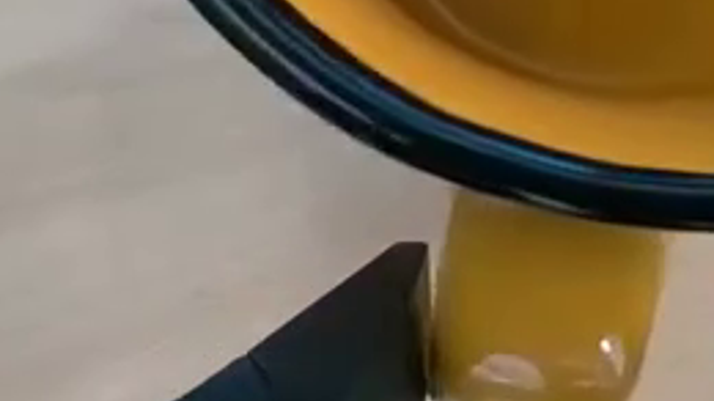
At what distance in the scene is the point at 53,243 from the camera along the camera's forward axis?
0.184 meters

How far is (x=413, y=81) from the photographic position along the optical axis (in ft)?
0.254

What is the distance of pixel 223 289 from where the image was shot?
180 millimetres

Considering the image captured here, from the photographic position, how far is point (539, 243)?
0.316ft

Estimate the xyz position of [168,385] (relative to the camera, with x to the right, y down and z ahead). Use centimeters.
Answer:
(-3.5, 3.5, 18.4)

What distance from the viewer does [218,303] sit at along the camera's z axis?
0.181 metres

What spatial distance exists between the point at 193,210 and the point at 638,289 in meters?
0.104

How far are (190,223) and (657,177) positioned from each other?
122mm

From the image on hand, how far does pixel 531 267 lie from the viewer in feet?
0.315

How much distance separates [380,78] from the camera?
0.073 m

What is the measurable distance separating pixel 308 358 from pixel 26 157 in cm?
12.4

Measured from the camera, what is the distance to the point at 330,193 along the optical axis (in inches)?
6.90

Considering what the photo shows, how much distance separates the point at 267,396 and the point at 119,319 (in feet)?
0.393

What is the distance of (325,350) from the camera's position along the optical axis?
0.257 ft

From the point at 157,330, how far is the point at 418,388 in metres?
0.096

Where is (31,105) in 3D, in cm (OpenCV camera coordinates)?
(-6.1, -1.9, 18.2)

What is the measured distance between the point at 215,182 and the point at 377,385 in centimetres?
10.4

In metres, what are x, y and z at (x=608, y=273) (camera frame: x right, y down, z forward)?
(0.028, 0.008, 0.096)
